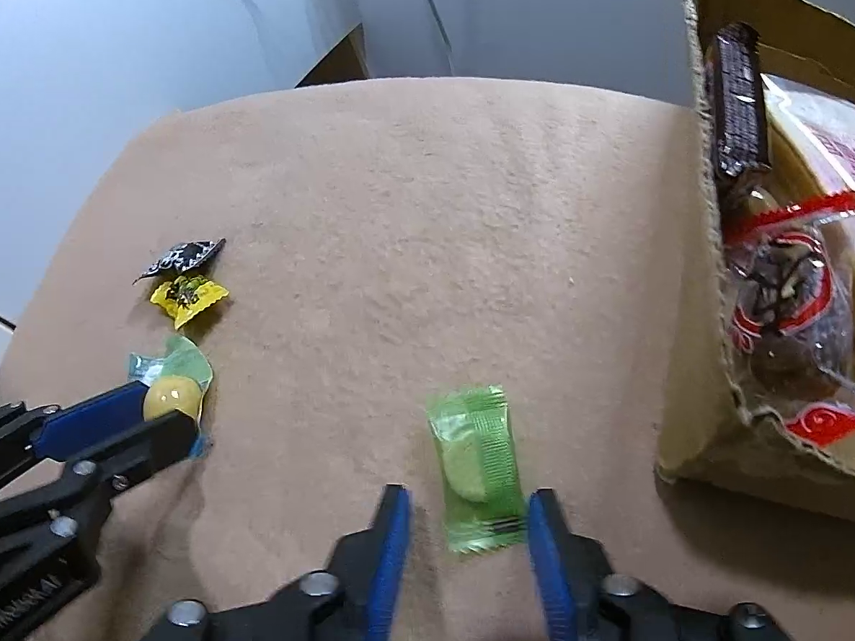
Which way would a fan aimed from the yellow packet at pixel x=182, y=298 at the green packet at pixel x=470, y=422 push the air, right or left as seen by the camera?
right
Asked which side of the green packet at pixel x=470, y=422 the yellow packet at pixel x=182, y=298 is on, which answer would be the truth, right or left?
left
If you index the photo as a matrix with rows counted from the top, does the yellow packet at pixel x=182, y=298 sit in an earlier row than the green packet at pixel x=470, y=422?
yes
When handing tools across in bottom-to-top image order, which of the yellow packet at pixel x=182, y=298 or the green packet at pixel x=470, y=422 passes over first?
the green packet
